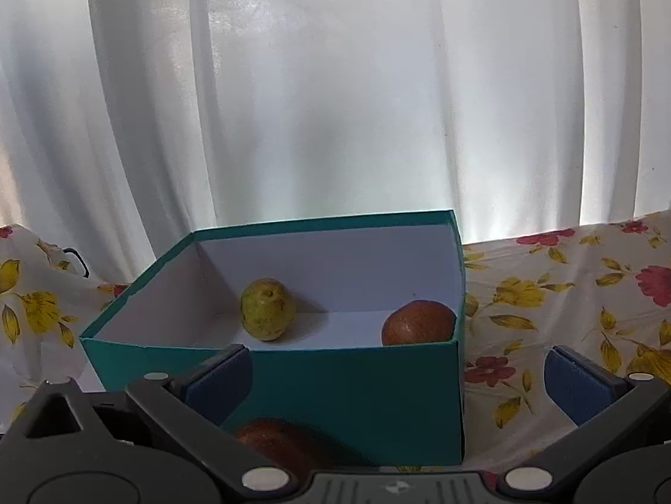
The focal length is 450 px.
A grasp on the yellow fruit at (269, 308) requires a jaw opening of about 0.057 m.
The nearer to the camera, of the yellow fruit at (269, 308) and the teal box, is the teal box.
